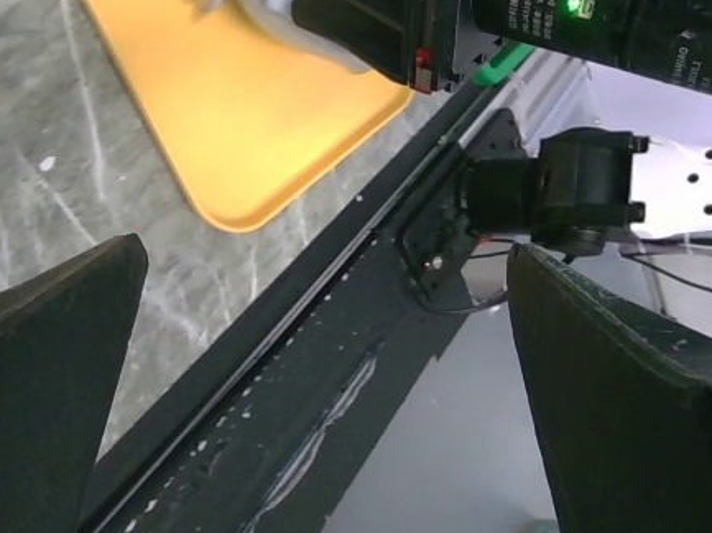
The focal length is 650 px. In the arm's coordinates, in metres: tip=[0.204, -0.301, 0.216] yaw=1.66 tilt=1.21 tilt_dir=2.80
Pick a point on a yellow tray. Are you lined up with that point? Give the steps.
Yellow tray: at (254, 115)
Going straight down, the gripper lands at: (3, 254)
Error right in the image: about 0.133 m
Error up in the image: about 0.086 m
Image right, in the arm's axes = (cos(yaw), sin(yaw)) = (cos(1.66), sin(1.66)) = (-0.089, 0.996)
Image up, in the arm's axes = (-sin(yaw), cos(yaw)) = (-0.996, -0.089)
Move = error right * image right + error up * image up = 0.133 * (-0.089, 0.996) + 0.086 * (-0.996, -0.089) = (-0.097, 0.125) m
Goal = tip + move = (0.204, -0.301) + (-0.097, 0.125) = (0.107, -0.176) m
Distance to move = sqrt((-0.097)^2 + 0.125^2) = 0.158 m
Lined up (within 0.02 m)? 0.158 >= 0.02, so no
